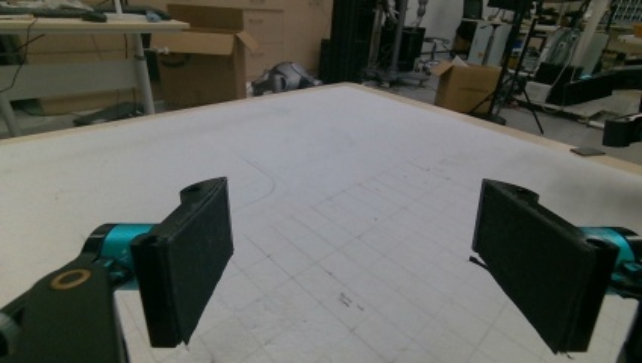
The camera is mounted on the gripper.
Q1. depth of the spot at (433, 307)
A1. 0.6 ft.

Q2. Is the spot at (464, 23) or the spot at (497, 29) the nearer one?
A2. The spot at (497, 29).

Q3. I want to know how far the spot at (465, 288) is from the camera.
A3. 0.6 ft.

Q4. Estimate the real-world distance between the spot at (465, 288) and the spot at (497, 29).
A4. 12.0 ft.

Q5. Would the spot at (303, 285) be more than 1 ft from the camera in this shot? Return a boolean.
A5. False

